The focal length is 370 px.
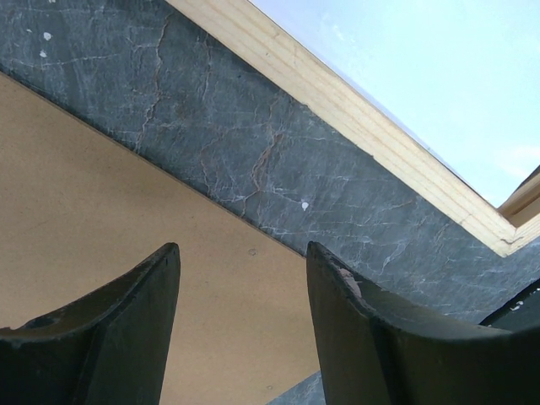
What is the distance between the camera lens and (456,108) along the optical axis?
6.29 inches

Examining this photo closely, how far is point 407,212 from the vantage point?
195 millimetres

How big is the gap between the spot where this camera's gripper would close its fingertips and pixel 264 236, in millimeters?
44

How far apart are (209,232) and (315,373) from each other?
0.158 m

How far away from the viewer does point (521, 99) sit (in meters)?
0.160

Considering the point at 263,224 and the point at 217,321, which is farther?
the point at 217,321

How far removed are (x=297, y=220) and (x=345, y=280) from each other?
9.1cm

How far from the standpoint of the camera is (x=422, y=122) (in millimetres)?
161

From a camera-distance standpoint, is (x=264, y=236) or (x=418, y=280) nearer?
(x=264, y=236)

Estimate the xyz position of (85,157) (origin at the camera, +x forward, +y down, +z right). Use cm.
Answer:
(15.7, -2.0, -8.2)

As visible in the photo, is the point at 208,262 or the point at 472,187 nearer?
the point at 472,187

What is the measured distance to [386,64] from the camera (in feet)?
0.488

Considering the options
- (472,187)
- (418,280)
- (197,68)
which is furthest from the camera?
(418,280)

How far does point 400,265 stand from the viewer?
0.217m

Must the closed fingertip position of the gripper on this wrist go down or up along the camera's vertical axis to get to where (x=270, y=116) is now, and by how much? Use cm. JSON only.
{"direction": "up", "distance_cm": 5.6}

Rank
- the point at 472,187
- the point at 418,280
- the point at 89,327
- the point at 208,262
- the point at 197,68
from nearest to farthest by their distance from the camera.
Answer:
the point at 89,327 → the point at 197,68 → the point at 472,187 → the point at 208,262 → the point at 418,280

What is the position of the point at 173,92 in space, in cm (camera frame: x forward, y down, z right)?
(14.8, -4.5, -4.0)

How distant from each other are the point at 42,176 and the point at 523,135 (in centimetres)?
21.9

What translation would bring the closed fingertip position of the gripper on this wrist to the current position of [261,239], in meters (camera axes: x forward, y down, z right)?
(0.043, 0.000, 0.007)

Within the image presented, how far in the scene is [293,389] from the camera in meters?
0.286

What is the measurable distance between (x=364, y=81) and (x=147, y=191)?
0.108 m

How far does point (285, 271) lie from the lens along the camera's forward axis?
208 mm

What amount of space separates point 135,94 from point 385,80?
0.103 meters

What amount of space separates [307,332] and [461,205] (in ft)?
0.422

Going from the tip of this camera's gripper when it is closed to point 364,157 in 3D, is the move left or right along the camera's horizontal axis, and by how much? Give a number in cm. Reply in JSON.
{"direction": "right", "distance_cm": 5.5}

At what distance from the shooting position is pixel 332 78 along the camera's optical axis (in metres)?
0.132

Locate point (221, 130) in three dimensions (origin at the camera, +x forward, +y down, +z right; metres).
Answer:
(0.159, -0.032, -0.022)
